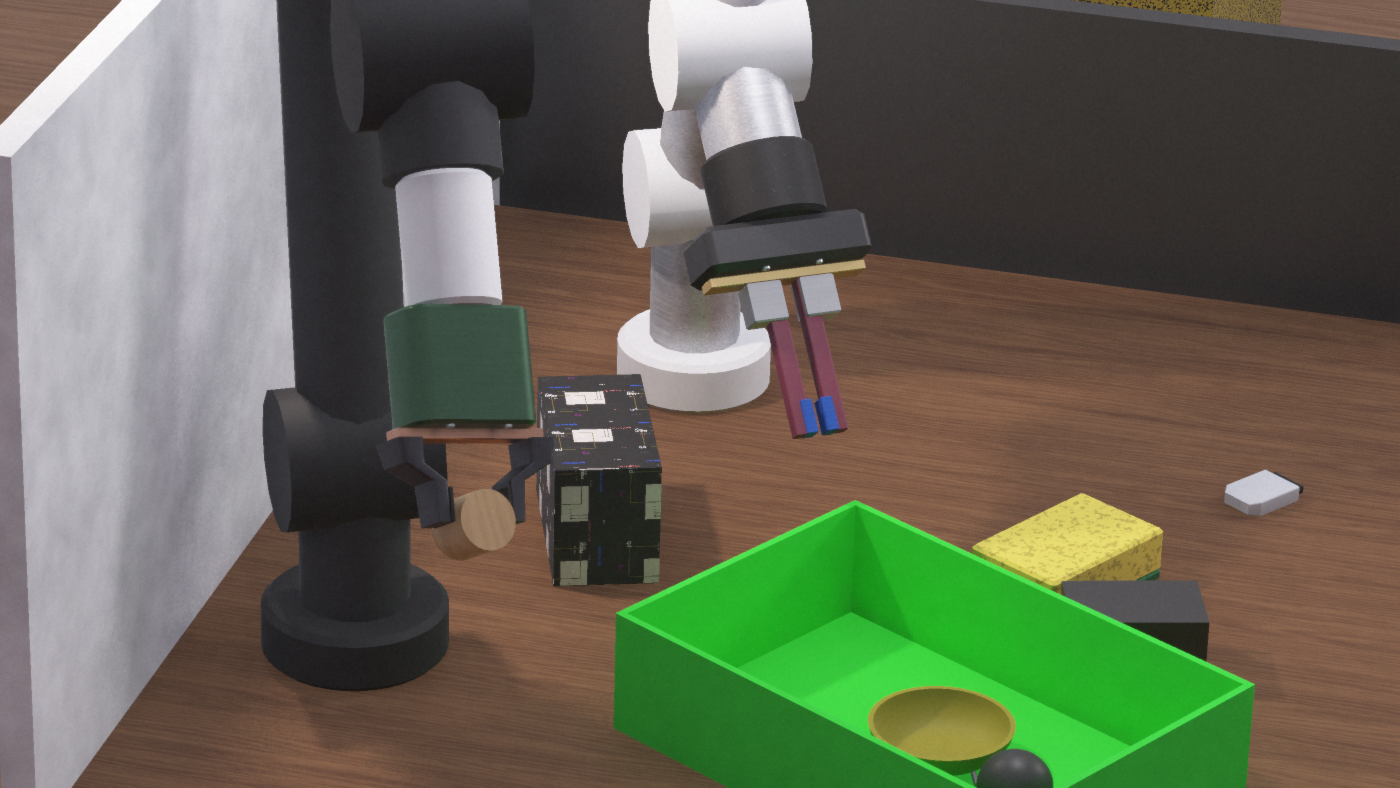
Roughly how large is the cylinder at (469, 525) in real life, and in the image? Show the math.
True size ~ 4.4 cm
Opposite edges: (433, 538), (513, 511)
Size in the image = sqrt((513 - 433)**2 + (538 - 511)**2) = 84 px
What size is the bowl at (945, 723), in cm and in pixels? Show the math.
True size ~ 7.2 cm
Opposite edges: (889, 695), (1000, 750)
Size in the image = sqrt((1000 - 889)**2 + (750 - 695)**2) = 124 px
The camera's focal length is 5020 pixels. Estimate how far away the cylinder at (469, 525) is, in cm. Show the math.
Distance from the camera = focal length * true size / size in the image = 5020 * 4.4 / 84 = 263.0 cm
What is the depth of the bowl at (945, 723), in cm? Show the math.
Distance from the camera = focal length * true size / size in the image = 5020 * 7.2 / 124 = 291.5 cm
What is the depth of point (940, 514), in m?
3.110
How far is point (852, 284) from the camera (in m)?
3.406
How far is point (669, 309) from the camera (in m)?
3.216
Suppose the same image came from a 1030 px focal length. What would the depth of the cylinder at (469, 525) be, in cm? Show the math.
Distance from the camera = focal length * true size / size in the image = 1030 * 4.4 / 84 = 54.0 cm
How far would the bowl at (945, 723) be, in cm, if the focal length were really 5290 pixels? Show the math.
Distance from the camera = focal length * true size / size in the image = 5290 * 7.2 / 124 = 307.2 cm
